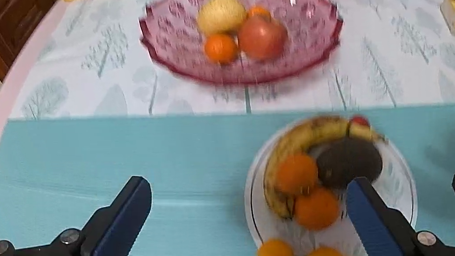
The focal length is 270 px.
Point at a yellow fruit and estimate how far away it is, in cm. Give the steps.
Pixel: (222, 18)
Edge pixels: (200, 32), (239, 1)
Size in the image = √((239 − 200)² + (32 − 1)²) = 50 px
Real size ≈ 7.1 cm
Distance from the camera = focal length × real size / size in the image = 270 × 7.1 / 50 = 38.3 cm
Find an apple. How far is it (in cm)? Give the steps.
Pixel: (262, 37)
Edge pixels: (238, 38), (287, 38)
Size in the image = 287 − 238 = 49 px
Real size ≈ 6.6 cm
Distance from the camera = focal length × real size / size in the image = 270 × 6.6 / 49 = 36.4 cm
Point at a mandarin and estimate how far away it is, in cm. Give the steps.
Pixel: (220, 48)
Edge pixels: (203, 49), (238, 49)
Size in the image = 238 − 203 = 35 px
Real size ≈ 4.6 cm
Distance from the camera = focal length × real size / size in the image = 270 × 4.6 / 35 = 35.5 cm
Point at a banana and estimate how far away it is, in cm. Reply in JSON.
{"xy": [291, 139], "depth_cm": 28.3}
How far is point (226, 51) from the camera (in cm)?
35.9
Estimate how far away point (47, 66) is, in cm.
40.0
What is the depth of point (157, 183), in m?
0.286
